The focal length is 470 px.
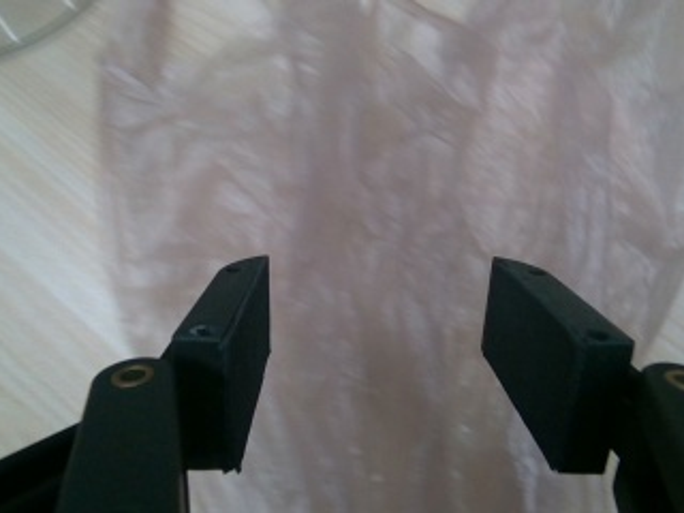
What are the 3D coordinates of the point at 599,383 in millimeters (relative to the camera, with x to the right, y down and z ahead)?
(39, 19, 70)

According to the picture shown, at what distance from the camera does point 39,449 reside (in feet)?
0.201

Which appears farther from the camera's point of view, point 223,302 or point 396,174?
point 396,174

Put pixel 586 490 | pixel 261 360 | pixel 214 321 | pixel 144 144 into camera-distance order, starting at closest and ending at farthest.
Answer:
pixel 214 321 < pixel 261 360 < pixel 586 490 < pixel 144 144

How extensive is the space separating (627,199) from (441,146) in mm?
68

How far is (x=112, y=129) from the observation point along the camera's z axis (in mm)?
174

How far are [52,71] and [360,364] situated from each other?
0.537ft

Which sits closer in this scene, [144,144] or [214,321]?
[214,321]

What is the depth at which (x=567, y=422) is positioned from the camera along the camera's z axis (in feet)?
0.238

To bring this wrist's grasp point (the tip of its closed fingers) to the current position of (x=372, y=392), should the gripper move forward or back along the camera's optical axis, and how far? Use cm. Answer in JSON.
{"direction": "forward", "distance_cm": 4.1}

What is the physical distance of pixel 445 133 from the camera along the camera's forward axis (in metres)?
0.172

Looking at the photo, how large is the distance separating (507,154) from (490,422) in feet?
0.306

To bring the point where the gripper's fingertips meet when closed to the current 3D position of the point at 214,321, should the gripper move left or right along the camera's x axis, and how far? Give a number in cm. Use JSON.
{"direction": "left", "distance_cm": 2.7}

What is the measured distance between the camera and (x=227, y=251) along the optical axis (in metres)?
0.163

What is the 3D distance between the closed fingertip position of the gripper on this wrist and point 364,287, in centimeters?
4.8

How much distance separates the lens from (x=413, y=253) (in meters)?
0.163

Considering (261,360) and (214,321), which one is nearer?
(214,321)

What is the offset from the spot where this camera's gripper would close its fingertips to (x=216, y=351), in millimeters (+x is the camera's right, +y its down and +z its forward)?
(-25, 8, -44)

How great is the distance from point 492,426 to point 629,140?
114mm

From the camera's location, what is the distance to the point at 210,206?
6.56 inches

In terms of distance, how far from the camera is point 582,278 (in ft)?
0.529

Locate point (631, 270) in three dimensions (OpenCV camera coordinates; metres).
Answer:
(0.100, 0.005, 0.161)

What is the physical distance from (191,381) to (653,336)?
154 millimetres

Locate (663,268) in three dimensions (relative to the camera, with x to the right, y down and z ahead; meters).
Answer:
(0.111, 0.004, 0.161)

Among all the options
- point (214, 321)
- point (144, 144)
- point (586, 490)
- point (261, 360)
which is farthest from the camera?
point (144, 144)

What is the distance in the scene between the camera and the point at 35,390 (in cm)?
15.4

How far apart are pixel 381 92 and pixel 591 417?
136 mm
